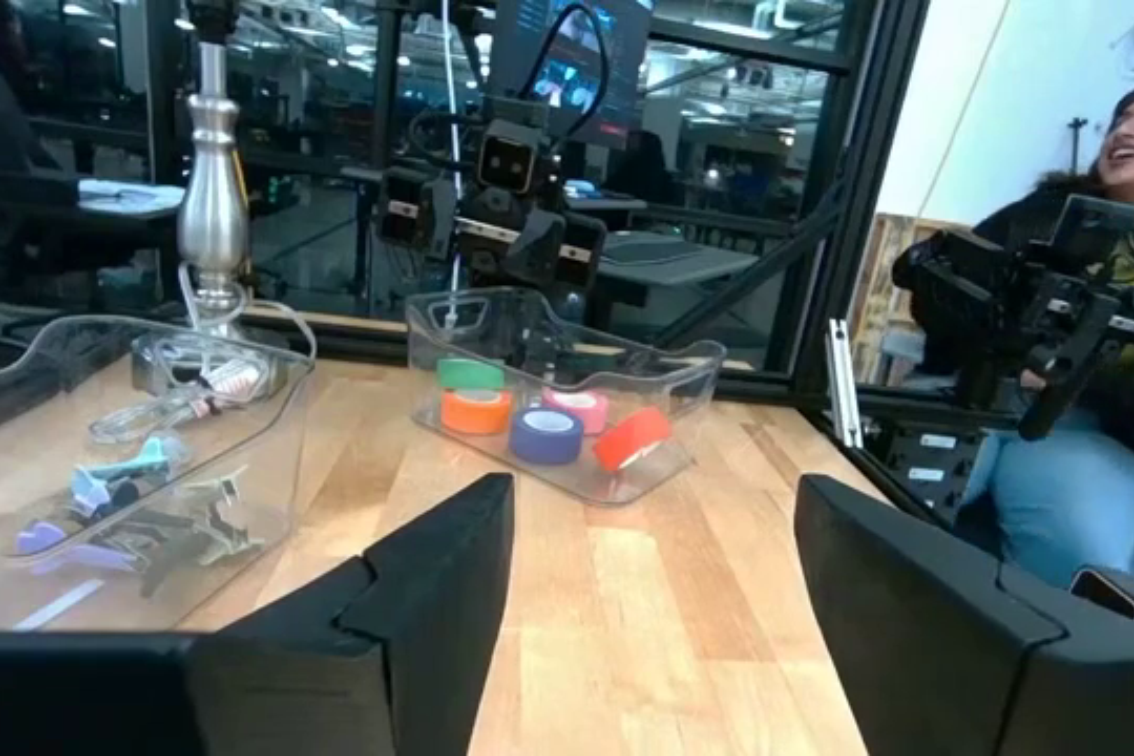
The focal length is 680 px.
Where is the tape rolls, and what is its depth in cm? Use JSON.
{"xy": [542, 418], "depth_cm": 58.0}
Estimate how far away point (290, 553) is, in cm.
40.2
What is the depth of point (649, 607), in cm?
40.5
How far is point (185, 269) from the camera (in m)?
0.590
